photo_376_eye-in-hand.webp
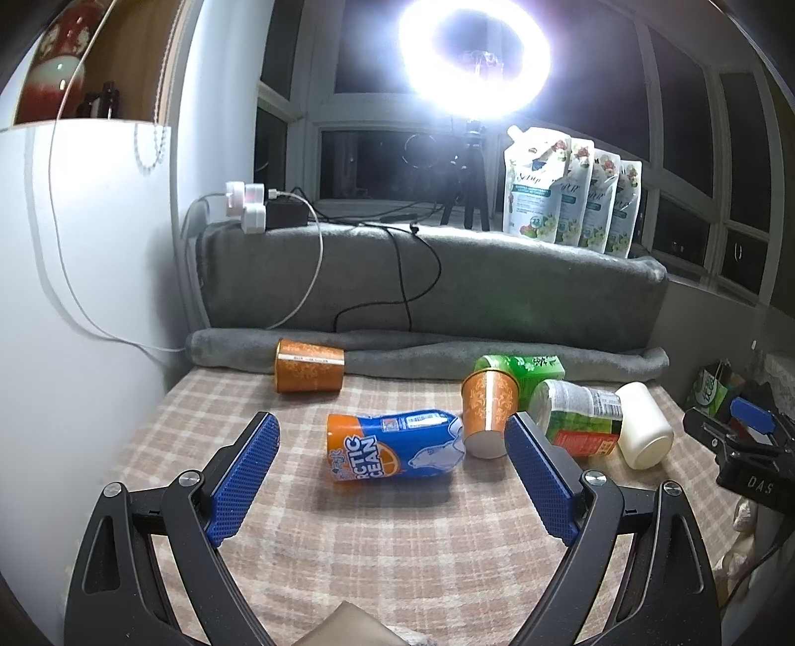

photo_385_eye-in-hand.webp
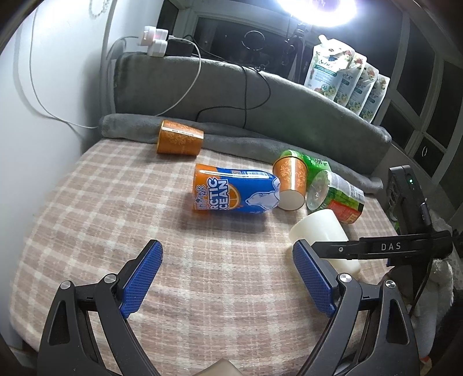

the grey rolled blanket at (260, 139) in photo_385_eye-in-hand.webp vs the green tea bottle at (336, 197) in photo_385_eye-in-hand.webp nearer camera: The green tea bottle.
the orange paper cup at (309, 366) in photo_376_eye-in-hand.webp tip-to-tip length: 0.09 meters.
